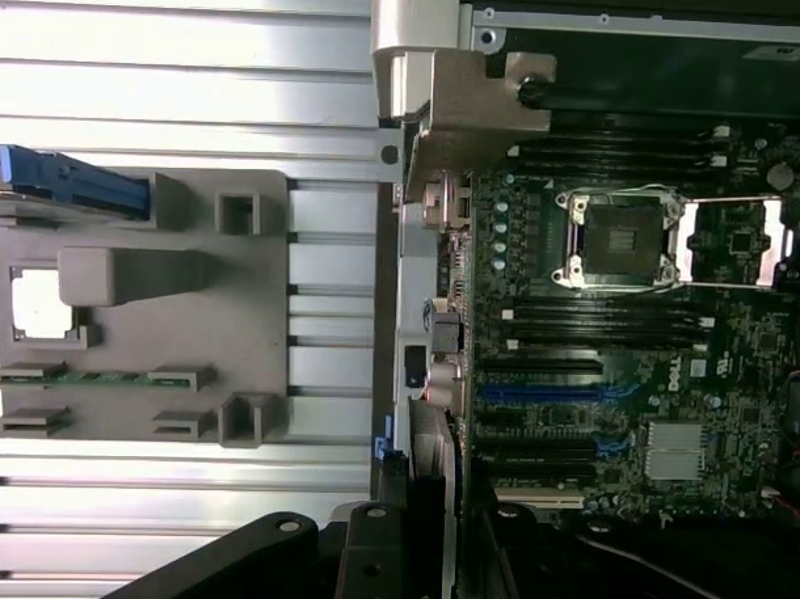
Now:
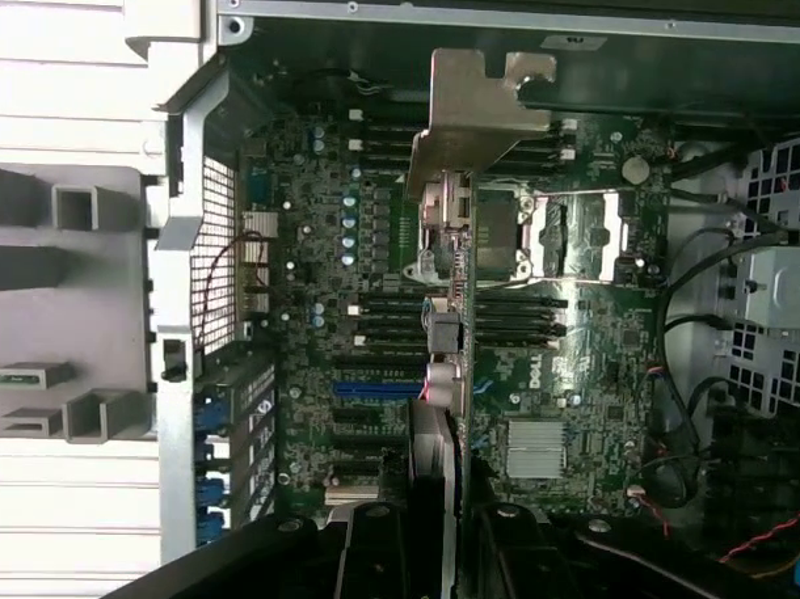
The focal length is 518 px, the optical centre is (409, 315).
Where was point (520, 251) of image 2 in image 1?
[664, 256]
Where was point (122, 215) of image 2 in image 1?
[273, 220]
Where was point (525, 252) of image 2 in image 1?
[670, 257]
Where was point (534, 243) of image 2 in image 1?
[681, 248]
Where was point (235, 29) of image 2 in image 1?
[487, 40]
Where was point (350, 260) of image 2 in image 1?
[502, 264]
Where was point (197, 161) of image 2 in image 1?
hidden
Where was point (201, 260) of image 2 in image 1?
hidden
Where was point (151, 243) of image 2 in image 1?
[297, 247]
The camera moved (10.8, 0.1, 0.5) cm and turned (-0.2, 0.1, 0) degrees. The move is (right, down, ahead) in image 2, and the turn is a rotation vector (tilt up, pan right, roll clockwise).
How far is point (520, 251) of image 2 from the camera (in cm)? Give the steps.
In image 1: (664, 256)
Lens distortion: small
Without the rotation = (664, 256) rotated by (0.2, -0.1, 0) degrees = (663, 254)
Shift in x = 663 - 520 = 143 px
Pixels from centre = 663 - 409 = 254 px
Depth = (focal length * move right - pixels from centre * move ahead) / shift = (518 * 10.8 - 254 * 0.5) / 143 = (5594.4 - 127) / 143 = 5467.4 / 143 = 38.2 cm
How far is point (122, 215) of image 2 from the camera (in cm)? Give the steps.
In image 1: (273, 220)
Lens distortion: small
Without the rotation = (273, 220) rotated by (0.2, -0.1, 0) degrees = (272, 218)
Shift in x = 272 - 122 = 150 px
Pixels from centre = 272 - 409 = -137 px
Depth = (focal length * move right - pixels from centre * move ahead) / shift = (518 * 10.8 - (-137) * 0.5) / 150 = (5594.4 - (-68.5)) / 150 = 5662.9 / 150 = 37.8 cm
